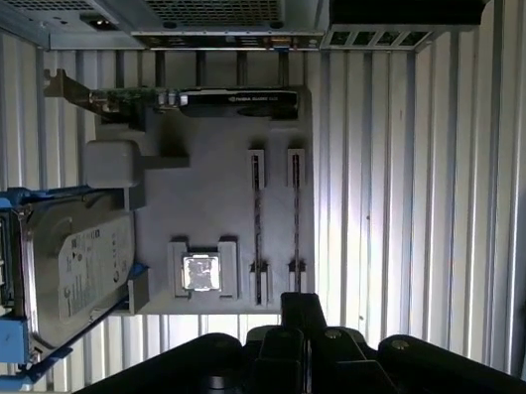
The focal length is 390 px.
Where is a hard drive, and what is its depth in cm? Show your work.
Location: (67, 246)
Edges: (58, 194), (68, 342)
Apparent size = sqrt((68 - 58)^2 + (342 - 194)^2) = 148 px
Actual size ≈ 10.2 cm
Depth = focal length * actual size / apparent size = 390 * 10.2 / 148 = 26.9 cm
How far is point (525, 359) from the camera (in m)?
0.353
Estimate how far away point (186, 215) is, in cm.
37.4
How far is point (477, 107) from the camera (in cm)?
36.5
